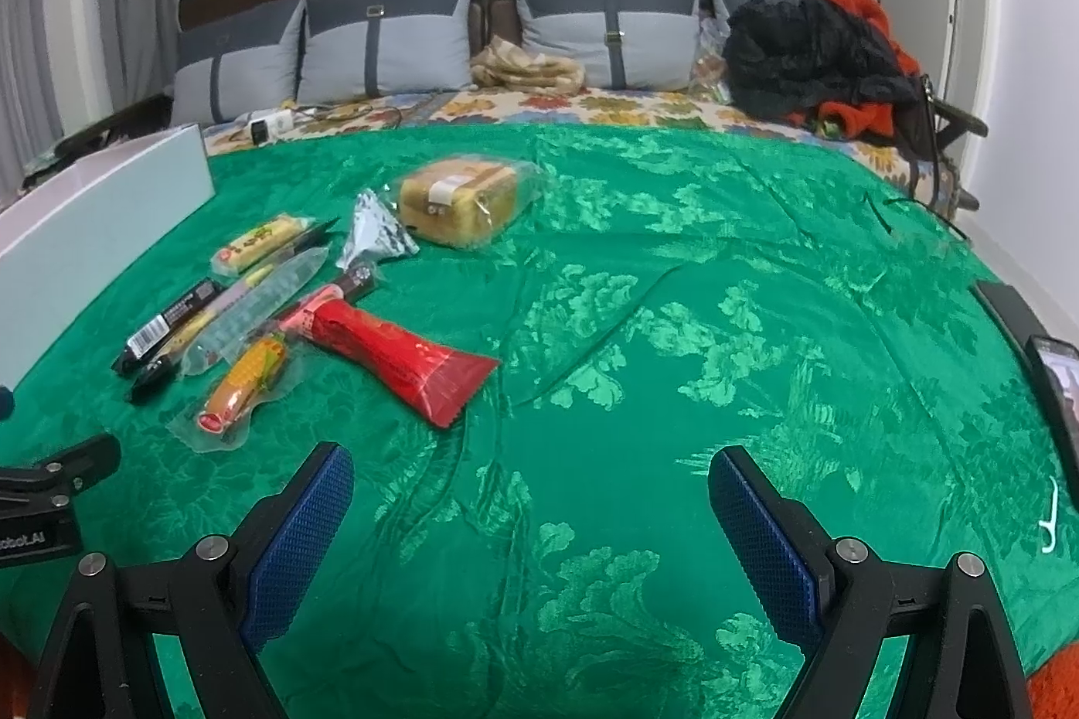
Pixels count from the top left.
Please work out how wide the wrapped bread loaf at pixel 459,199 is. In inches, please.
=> 4.4 inches wide.
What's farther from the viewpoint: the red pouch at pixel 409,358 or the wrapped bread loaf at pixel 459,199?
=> The wrapped bread loaf is further away.
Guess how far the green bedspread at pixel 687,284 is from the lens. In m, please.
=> Estimated at 0.311 meters.
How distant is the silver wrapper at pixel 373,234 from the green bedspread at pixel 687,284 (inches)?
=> ~8.8 inches
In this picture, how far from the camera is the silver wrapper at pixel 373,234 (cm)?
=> Looks like 32.8 centimeters.
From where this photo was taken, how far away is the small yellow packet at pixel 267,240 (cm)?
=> Maybe 36.0 centimeters.
